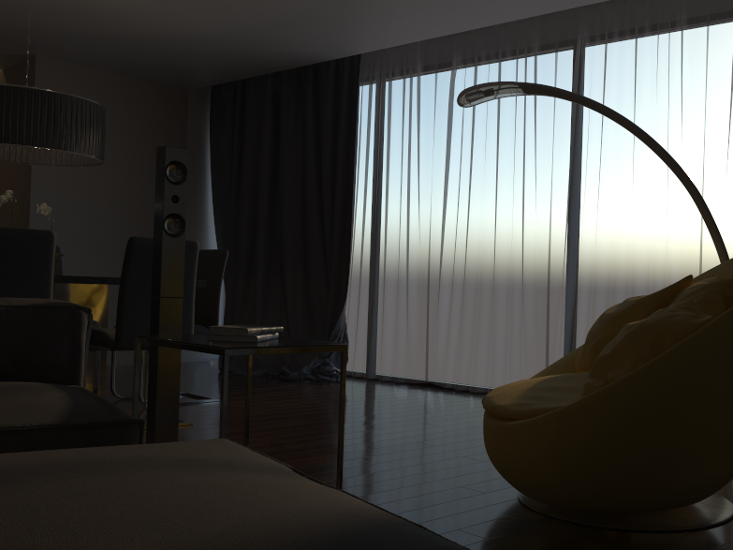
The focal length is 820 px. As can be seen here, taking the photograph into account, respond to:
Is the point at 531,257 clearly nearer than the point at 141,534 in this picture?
No

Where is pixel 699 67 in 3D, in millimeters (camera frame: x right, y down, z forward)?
(2024, -1267, 4798)

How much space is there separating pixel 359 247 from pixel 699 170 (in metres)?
3.00

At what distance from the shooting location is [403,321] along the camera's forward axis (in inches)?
256

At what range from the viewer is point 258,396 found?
5.64 meters

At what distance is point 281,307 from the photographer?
23.7ft

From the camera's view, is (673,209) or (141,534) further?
(673,209)

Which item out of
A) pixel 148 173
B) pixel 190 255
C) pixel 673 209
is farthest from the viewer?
pixel 148 173

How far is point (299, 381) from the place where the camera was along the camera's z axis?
6.54 metres

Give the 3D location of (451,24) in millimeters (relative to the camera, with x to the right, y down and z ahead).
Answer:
(564, -1650, 5426)

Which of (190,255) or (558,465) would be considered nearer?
(558,465)

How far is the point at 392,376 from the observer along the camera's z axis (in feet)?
21.6

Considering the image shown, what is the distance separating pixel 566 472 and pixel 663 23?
365 cm

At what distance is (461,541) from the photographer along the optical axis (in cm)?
246

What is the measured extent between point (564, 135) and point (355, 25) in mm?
1583

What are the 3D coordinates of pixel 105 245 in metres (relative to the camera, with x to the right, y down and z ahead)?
(-2.18, -0.24, 7.41)

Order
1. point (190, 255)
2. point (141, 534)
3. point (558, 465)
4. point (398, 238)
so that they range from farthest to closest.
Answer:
point (398, 238) → point (190, 255) → point (558, 465) → point (141, 534)

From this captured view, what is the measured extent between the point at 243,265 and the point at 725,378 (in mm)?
5672

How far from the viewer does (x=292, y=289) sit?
716 centimetres

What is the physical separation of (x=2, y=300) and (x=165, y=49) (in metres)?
4.01

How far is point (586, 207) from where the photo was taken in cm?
534

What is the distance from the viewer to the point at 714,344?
7.16 feet

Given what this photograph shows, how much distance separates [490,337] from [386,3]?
7.88 feet
